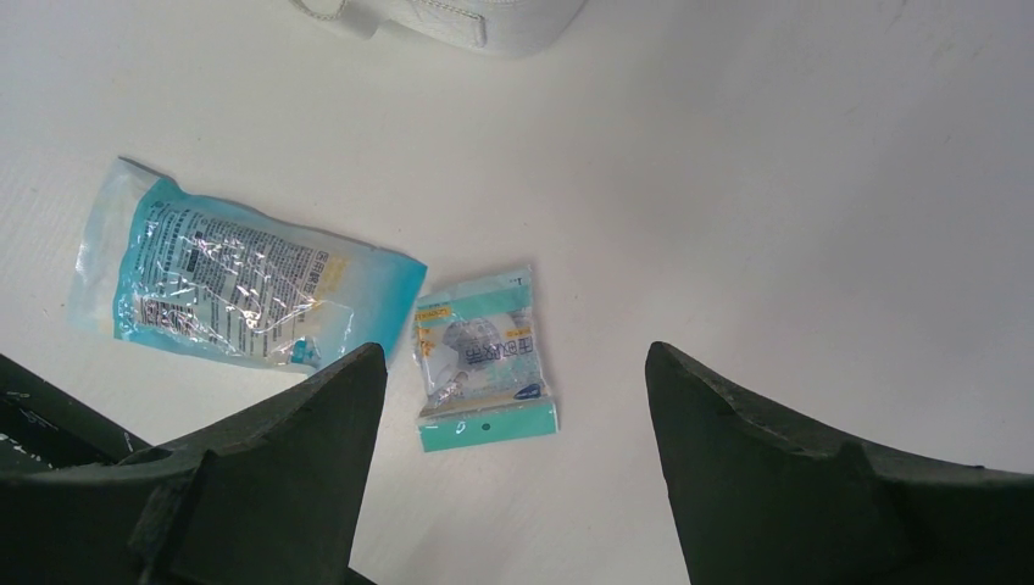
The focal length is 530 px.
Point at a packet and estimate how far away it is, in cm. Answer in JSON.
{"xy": [224, 285], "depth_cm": 27.2}
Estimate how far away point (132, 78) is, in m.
0.269
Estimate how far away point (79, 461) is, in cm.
30.7
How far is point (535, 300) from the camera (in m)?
0.292
